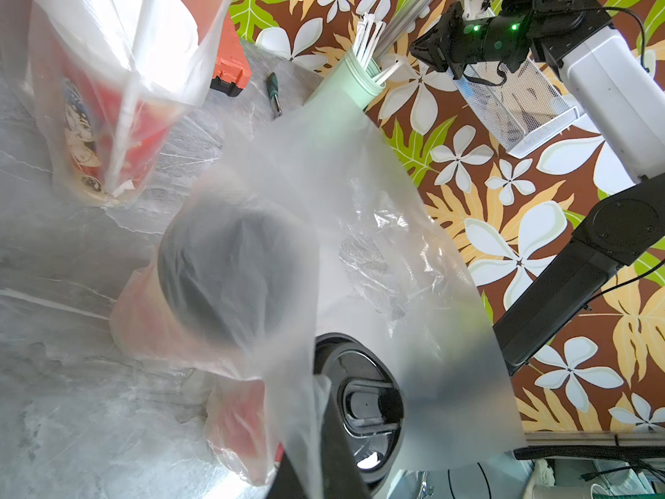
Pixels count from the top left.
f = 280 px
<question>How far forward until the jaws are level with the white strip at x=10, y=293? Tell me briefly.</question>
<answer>Still 119 mm.</answer>
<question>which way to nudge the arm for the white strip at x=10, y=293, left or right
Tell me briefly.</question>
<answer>left</answer>
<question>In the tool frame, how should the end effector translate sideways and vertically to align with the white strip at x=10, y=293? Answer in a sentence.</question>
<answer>Go 241 mm left and 43 mm down.</answer>
